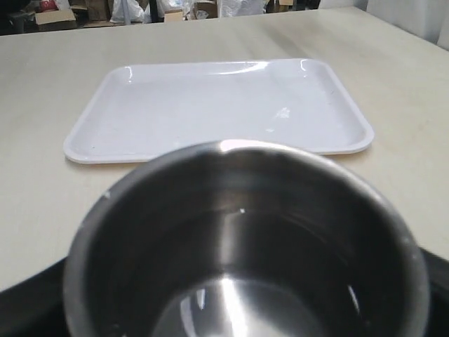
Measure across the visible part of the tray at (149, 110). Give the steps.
Actual size ≈ 26.3 cm
Opposite edges: (81, 115), (355, 104)
Apparent size = sqrt((355 - 81)^2 + (115 - 104)^2) = 274 px
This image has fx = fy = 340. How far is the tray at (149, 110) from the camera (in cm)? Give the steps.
Distance = focal length * actual size / apparent size = 340 * 26.3 / 274 = 32.6 cm
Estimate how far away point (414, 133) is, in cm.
31.5
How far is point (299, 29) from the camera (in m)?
0.57
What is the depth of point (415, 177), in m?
0.26
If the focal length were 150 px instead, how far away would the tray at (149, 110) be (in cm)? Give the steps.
Distance = focal length * actual size / apparent size = 150 * 26.3 / 274 = 14.4 cm
